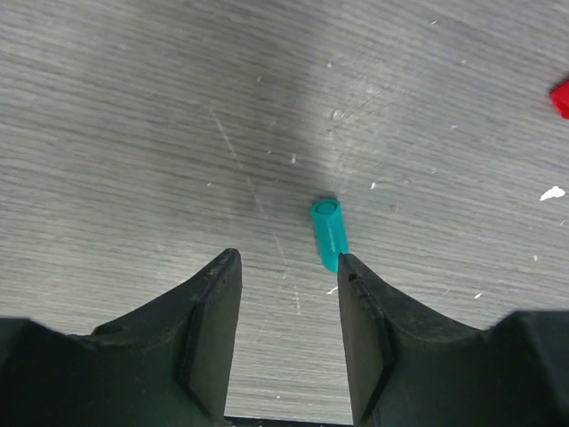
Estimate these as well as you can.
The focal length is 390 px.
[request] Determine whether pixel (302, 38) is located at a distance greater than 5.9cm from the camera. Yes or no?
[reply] yes
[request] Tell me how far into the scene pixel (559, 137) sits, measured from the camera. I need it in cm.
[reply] 14.9cm
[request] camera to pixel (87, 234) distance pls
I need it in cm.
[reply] 15.3cm
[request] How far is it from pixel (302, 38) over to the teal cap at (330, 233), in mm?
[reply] 75mm
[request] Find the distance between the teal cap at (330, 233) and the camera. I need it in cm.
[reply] 15.9cm
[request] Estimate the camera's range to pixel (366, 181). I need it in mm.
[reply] 152mm
